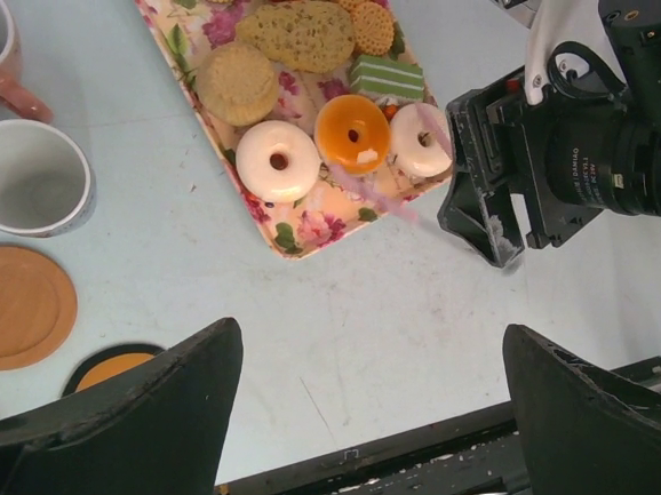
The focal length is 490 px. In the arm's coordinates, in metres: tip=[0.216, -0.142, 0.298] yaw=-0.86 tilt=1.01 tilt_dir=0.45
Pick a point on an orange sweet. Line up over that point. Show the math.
Orange sweet: at (350, 120)
Spot straight below the gripper: (245, 320)
Gap right in the image ~ 0.081 m
Gap up in the image ~ 0.172 m
Image right, in the arm's axes = (cos(yaw), sin(yaw)) = (cos(-0.86), sin(-0.86)) = (0.652, -0.758)
Image up, in the arm's axes = (-sin(yaw), cos(yaw)) = (0.758, 0.652)
Move = gap right * image right + gap up * image up = 0.081 * (0.652, -0.758) + 0.172 * (0.758, 0.652) = (0.183, 0.051) m
New position = tip + move = (0.216, -0.142) + (0.183, 0.051) = (0.399, -0.091) m
Distance to move = sqrt(0.183**2 + 0.051**2) = 0.190 m
Already lined up (within 0.02 m)? 0.190 >= 0.02, so no
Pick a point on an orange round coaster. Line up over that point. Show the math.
Orange round coaster: at (0, 300)
Spot straight below the gripper: (245, 320)
Gap right in the image ~ -0.174 m
Gap up in the image ~ 0.016 m
Image right, in the arm's axes = (cos(yaw), sin(yaw)) = (cos(-0.86), sin(-0.86)) = (0.652, -0.758)
Image up, in the arm's axes = (-sin(yaw), cos(yaw)) = (0.758, 0.652)
Move = gap right * image right + gap up * image up = -0.174 * (0.652, -0.758) + 0.016 * (0.758, 0.652) = (-0.101, 0.142) m
New position = tip + move = (0.216, -0.142) + (-0.101, 0.142) = (0.115, 0.000) m
Distance to move = sqrt((-0.101)**2 + 0.142**2) = 0.174 m
Already lined up (within 0.02 m)? 0.174 >= 0.02, so no
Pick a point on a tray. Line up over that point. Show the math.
Tray: at (189, 23)
Spot straight below the gripper: (245, 320)
Gap right in the image ~ -0.052 m
Gap up in the image ~ 0.249 m
Image right, in the arm's axes = (cos(yaw), sin(yaw)) = (cos(-0.86), sin(-0.86)) = (0.652, -0.758)
Image up, in the arm's axes = (-sin(yaw), cos(yaw)) = (0.758, 0.652)
Move = gap right * image right + gap up * image up = -0.052 * (0.652, -0.758) + 0.249 * (0.758, 0.652) = (0.155, 0.202) m
New position = tip + move = (0.216, -0.142) + (0.155, 0.202) = (0.371, 0.060) m
Distance to move = sqrt(0.155**2 + 0.202**2) = 0.255 m
Already lined up (within 0.02 m)? 0.255 >= 0.02, so no
